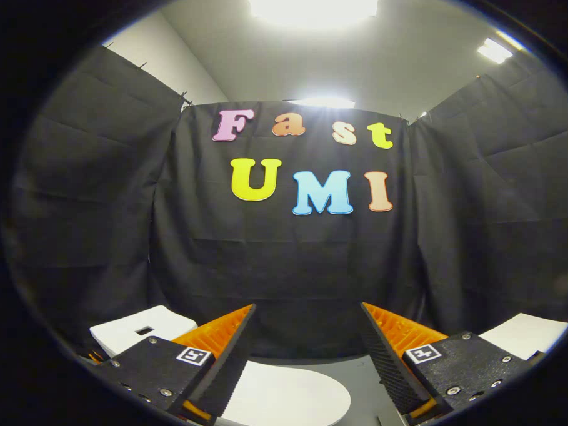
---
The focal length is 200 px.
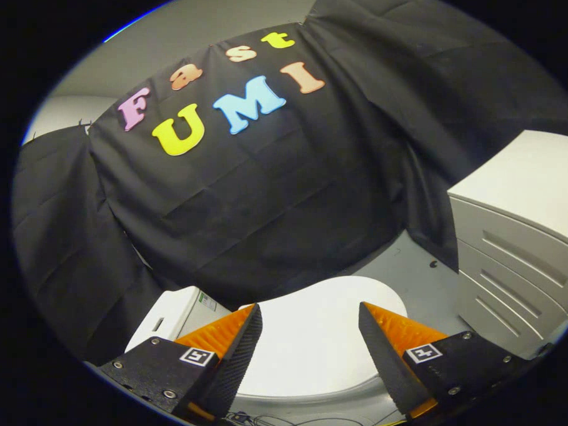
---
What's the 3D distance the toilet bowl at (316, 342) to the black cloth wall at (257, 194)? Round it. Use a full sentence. Going straight from the toilet bowl at (316, 342) to the black cloth wall at (257, 194) covers 91 centimetres.
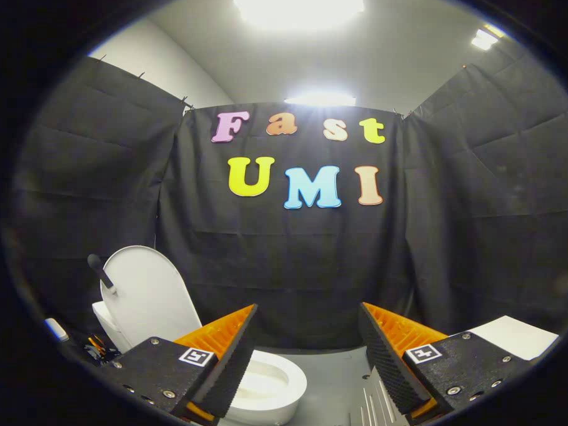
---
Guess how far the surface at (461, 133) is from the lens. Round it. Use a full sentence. The surface at (461, 133) lies at roughly 70 centimetres from the camera.
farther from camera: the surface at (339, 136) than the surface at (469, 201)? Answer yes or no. Yes
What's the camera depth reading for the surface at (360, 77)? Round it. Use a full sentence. The surface at (360, 77) lies at roughly 216 centimetres from the camera.
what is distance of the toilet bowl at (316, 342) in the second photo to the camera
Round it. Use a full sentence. The distance between the lens and the toilet bowl at (316, 342) in the second photo is 34 centimetres.
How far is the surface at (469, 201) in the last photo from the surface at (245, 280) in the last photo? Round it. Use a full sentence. In the real scene, the surface at (469, 201) in the last photo and the surface at (245, 280) in the last photo are separated by 134 centimetres, point to point.
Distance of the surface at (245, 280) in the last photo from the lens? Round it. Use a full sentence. The z-distance from the camera to the surface at (245, 280) in the last photo is 122 centimetres.
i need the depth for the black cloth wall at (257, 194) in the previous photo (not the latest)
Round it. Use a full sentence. The photo places the black cloth wall at (257, 194) in the previous photo (not the latest) at a depth of 112 centimetres.
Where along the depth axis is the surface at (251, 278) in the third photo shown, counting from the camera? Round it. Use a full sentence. The z-distance from the camera to the surface at (251, 278) in the third photo shown is 122 centimetres.
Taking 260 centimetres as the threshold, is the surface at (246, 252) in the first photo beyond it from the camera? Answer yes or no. No
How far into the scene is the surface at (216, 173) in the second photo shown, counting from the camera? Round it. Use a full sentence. The surface at (216, 173) in the second photo shown is at a depth of 110 centimetres.
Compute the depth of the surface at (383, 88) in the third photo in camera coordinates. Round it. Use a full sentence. The surface at (383, 88) in the third photo has a depth from the camera of 227 centimetres.
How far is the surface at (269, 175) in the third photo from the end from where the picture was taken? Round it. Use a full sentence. Along the camera's viewing axis, the surface at (269, 175) in the third photo from the end is 131 centimetres out.
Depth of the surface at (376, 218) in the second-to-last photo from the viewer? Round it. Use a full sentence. The camera sees the surface at (376, 218) in the second-to-last photo at a depth of 120 centimetres.
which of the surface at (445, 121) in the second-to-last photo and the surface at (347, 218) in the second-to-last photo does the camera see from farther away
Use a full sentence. Between the surface at (445, 121) in the second-to-last photo and the surface at (347, 218) in the second-to-last photo, the greater distance from the camera belongs to the surface at (347, 218) in the second-to-last photo.
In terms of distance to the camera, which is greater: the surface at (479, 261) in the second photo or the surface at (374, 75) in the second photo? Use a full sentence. Out of the surface at (479, 261) in the second photo and the surface at (374, 75) in the second photo, the one further from the camera is the surface at (374, 75) in the second photo.
